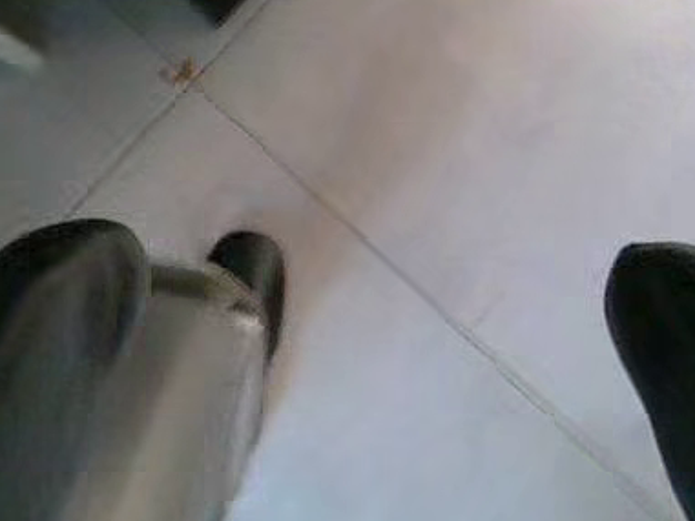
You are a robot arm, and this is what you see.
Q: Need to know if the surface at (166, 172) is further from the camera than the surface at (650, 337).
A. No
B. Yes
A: B
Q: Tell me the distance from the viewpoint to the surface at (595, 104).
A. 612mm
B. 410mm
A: A
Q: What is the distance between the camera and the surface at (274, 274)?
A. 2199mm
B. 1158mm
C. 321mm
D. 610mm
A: D
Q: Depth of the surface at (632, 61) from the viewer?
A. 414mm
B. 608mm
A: B
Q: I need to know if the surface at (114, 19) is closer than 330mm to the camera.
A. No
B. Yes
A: A
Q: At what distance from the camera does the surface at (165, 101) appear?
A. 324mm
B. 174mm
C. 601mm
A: C
